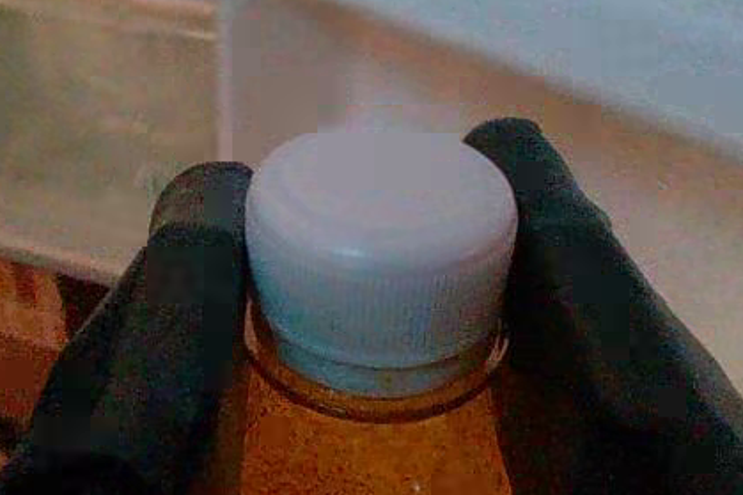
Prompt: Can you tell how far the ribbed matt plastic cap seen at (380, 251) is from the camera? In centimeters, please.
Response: 6.7 cm.

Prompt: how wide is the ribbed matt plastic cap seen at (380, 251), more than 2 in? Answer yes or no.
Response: No.

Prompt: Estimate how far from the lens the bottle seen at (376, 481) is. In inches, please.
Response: 3.2 in.

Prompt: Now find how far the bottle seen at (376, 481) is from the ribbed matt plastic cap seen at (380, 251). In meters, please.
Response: 0.031 m.

